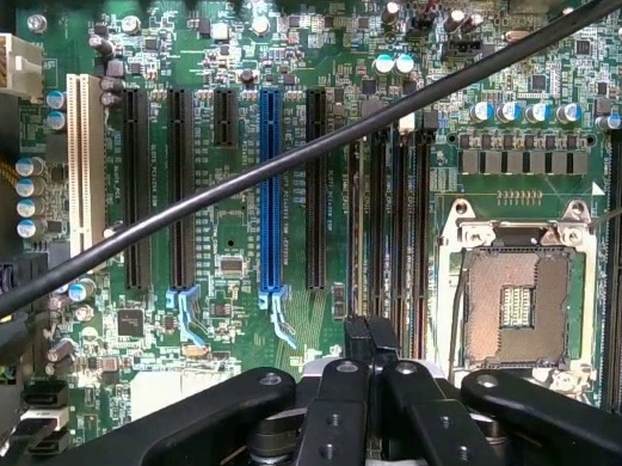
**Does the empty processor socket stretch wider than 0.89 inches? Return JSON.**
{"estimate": true}

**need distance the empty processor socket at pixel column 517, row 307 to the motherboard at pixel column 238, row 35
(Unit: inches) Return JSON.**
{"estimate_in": 7.2}

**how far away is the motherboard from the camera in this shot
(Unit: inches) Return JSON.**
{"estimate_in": 8.4}

